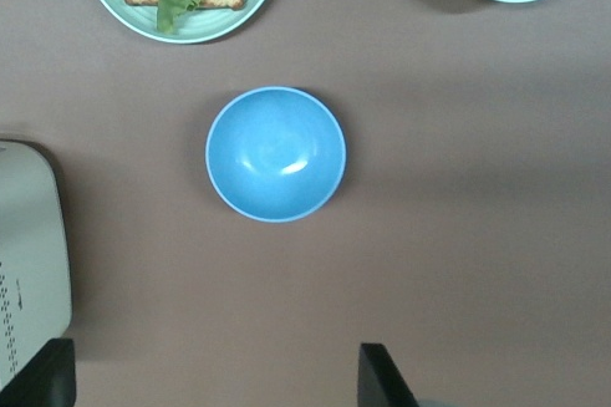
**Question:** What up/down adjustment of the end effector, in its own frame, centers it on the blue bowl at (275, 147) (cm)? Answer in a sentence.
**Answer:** I'd say 7.3cm up.

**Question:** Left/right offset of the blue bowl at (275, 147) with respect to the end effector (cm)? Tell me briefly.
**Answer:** About 3.9cm to the right, I think.

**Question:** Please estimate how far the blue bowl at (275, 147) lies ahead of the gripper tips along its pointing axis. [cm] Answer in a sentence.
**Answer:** I'd say 34.7cm.

